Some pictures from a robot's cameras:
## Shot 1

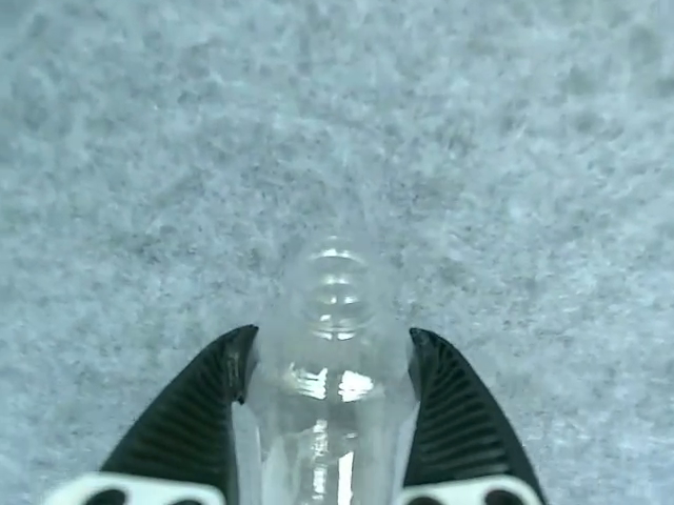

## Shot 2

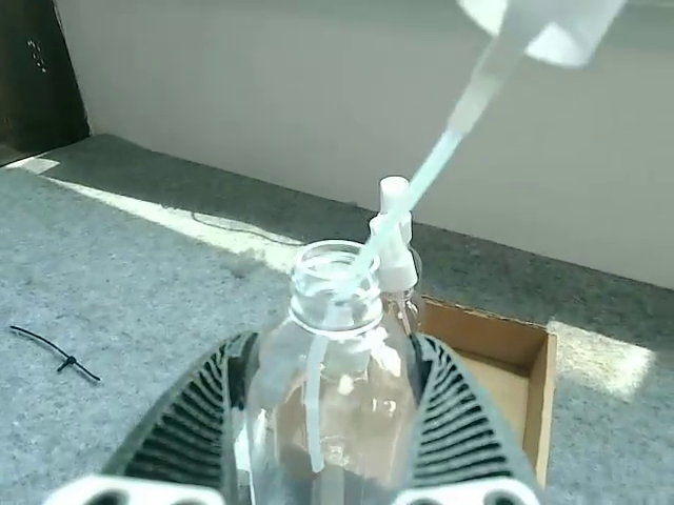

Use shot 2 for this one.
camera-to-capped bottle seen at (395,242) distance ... 0.258 m
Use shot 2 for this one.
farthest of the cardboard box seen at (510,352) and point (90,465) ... the cardboard box seen at (510,352)
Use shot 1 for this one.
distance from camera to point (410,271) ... 0.121 m
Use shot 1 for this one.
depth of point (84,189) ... 0.118 m
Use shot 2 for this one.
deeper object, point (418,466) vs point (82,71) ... point (82,71)
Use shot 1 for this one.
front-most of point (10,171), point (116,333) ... point (10,171)
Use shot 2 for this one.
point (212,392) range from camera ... 0.097 m
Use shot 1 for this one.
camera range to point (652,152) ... 0.102 m
